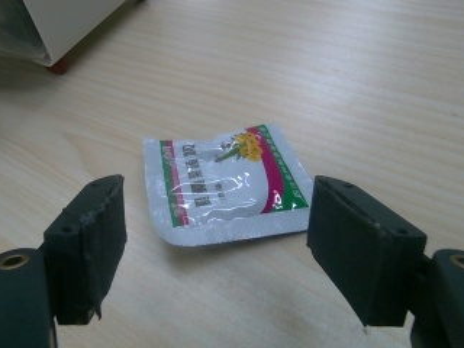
Input: If you convert top-origin pixel y to y-up coordinates using y' = height - y, which has the smaller y', the sachet at (228, 186) or the dispenser?
Output: the sachet
Input: On a mirror-reversed display of this view, which side of the sachet at (228, 186) would the dispenser show up on, right or left?
Output: right
Input: Shifting the sachet at (228, 186) which way, left or right in the camera view, would widen the horizontal gap between it and the dispenser?
Output: right
